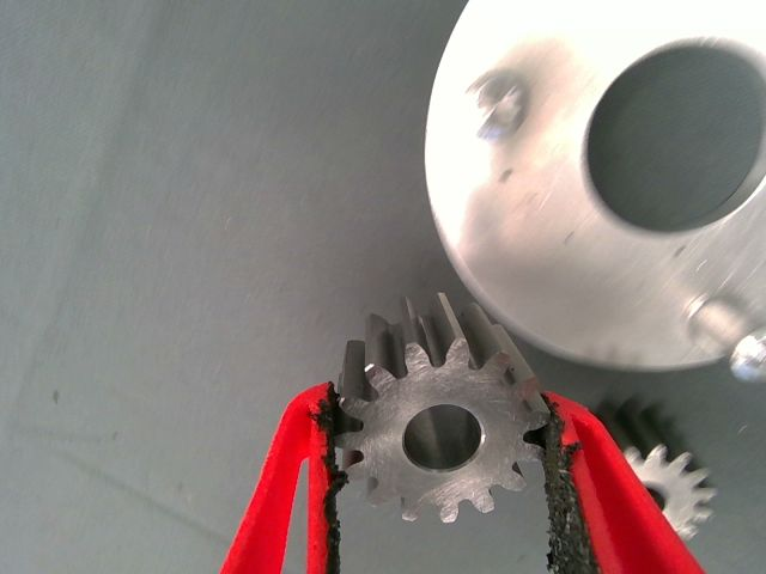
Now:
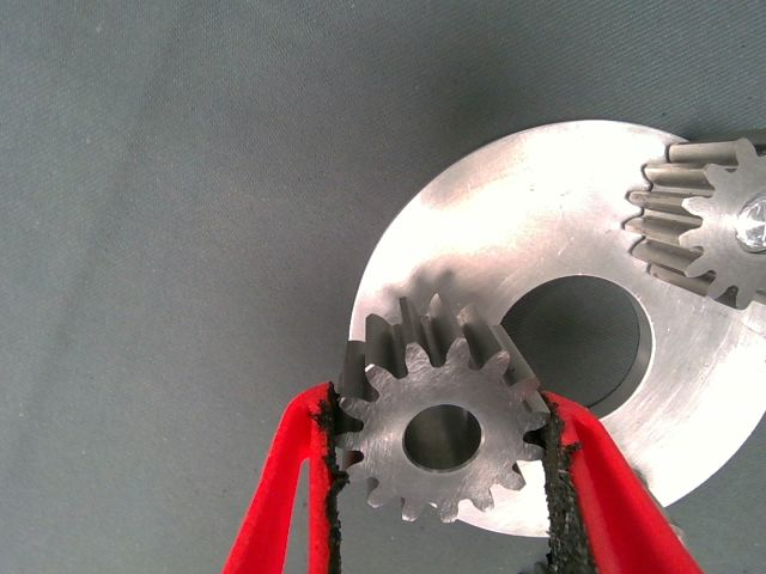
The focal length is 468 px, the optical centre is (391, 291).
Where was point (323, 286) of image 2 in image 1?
[404, 54]
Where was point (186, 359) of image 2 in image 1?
[254, 132]
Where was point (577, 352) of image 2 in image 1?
[678, 154]
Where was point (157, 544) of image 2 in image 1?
[212, 337]
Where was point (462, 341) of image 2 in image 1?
on the gripper
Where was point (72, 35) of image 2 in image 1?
out of view
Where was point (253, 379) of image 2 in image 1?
[320, 160]
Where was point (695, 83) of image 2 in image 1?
out of view
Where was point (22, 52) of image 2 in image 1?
out of view
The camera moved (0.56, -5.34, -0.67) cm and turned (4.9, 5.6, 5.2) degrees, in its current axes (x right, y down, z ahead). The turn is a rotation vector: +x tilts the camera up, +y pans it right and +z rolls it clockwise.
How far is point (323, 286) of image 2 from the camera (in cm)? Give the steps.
Same point in image 1: (404, 54)
Lens distortion: small
Corrected for the turn = (404, 54) rotated by (-4.9, -5.6, -5.2) degrees = (340, 103)
Shift in y = 103 − 286 = -183 px
Pixels from centre = 103 − 291 = -188 px
Depth = (focal length × move down − pixels from centre × move ahead) / shift = (468 × (-5.34) − (-188) × (-0.67)) / (-183) = (-2499.12 − 125.96) / (-183) = -2625.08 / (-183) = 14.3 cm
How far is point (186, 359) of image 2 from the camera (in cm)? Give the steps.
Same point in image 1: (254, 132)
Lens distortion: small
Corrected for the turn = (254, 132) rotated by (-4.9, -5.6, -5.2) degrees = (194, 186)
Shift in y = 186 − 359 = -173 px
Pixels from centre = 186 − 291 = -105 px
Depth = (focal length × move down − pixels from centre × move ahead) / shift = (468 × (-5.34) − (-105) × (-0.67)) / (-173) = (-2499.12 − 70.35) / (-173) = -2569.47 / (-173) = 14.9 cm
